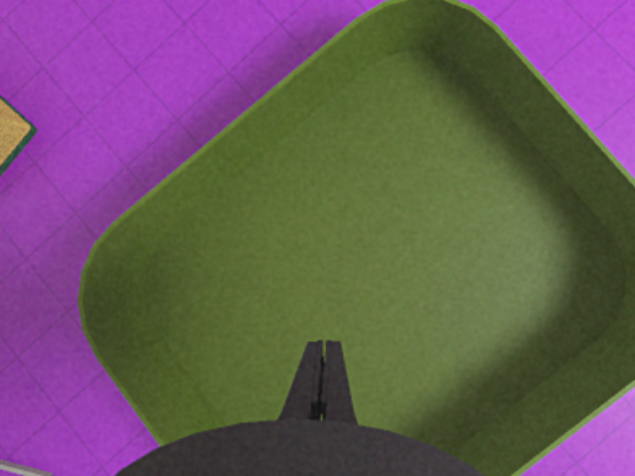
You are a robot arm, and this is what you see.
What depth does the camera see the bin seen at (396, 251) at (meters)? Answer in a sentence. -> Along the camera's viewing axis, the bin seen at (396, 251) is 0.297 metres out.
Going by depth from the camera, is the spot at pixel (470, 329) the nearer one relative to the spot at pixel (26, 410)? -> Yep
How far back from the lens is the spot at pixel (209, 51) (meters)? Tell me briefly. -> The depth of the spot at pixel (209, 51) is 0.324 metres.
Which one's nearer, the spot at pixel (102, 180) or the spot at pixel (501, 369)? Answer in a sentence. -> Of the two, the spot at pixel (102, 180) and the spot at pixel (501, 369), the one nearest the camera is the spot at pixel (501, 369).
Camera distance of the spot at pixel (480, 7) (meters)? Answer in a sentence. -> The spot at pixel (480, 7) appears at a camera distance of 0.295 metres.
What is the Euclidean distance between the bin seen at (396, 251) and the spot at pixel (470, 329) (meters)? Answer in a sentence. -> Measured point to point, the bin seen at (396, 251) and the spot at pixel (470, 329) are 0.066 metres apart.
